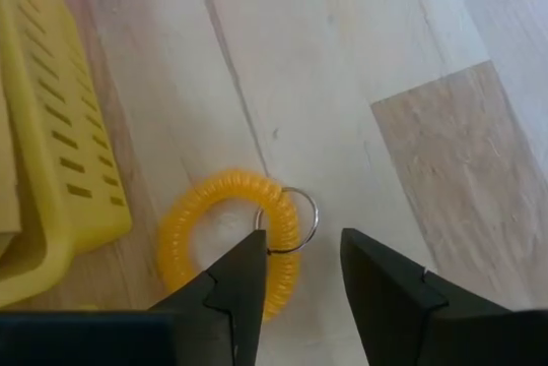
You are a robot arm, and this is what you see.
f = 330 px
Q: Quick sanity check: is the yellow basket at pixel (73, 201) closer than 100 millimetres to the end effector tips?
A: yes
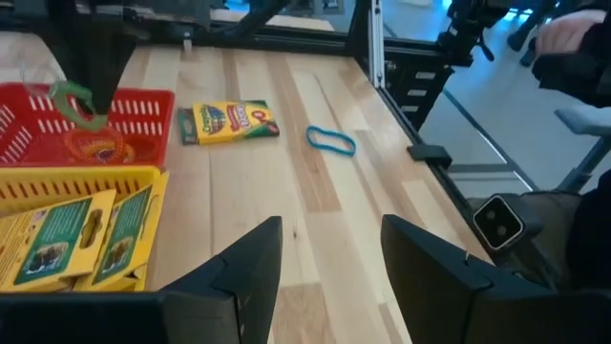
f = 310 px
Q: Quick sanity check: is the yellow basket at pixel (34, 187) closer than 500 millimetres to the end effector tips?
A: yes
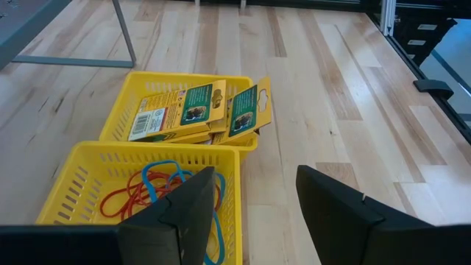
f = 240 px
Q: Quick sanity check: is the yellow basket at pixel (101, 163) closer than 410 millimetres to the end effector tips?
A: yes
